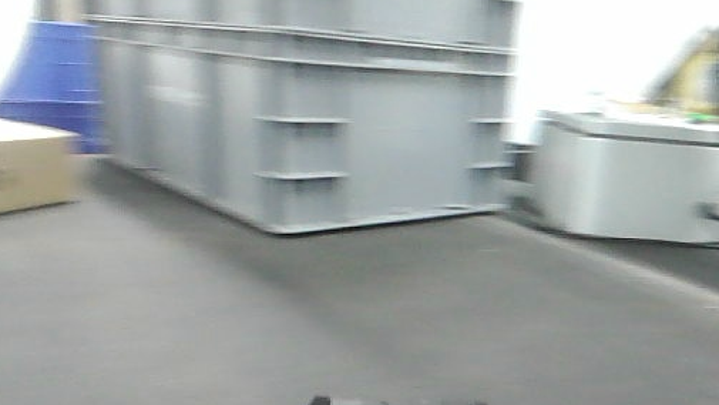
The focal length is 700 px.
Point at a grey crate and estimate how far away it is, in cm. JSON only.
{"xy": [301, 101], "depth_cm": 79.9}
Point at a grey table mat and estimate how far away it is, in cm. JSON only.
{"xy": [158, 358], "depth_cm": 49.6}
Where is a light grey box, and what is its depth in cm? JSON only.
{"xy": [641, 174], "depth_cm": 91.0}
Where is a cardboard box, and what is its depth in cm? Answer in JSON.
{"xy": [2, 164], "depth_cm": 82.4}
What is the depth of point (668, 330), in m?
0.645
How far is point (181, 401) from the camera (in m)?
0.436
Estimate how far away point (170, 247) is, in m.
0.758
